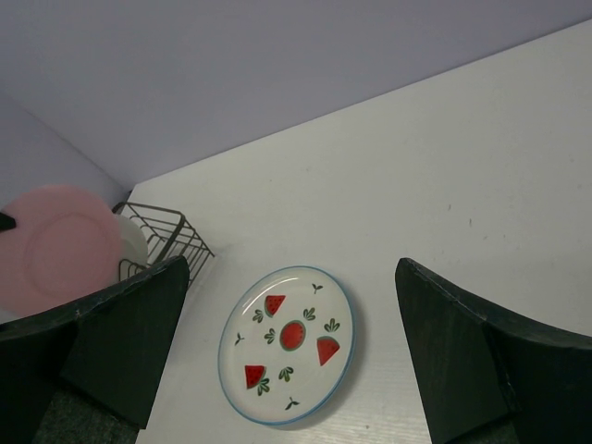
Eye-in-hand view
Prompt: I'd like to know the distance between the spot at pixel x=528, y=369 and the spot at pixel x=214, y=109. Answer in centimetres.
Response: 79.5 centimetres.

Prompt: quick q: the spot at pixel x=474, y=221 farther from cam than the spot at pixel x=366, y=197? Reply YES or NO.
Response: NO.

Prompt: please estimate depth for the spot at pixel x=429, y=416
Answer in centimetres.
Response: 11.0 centimetres.

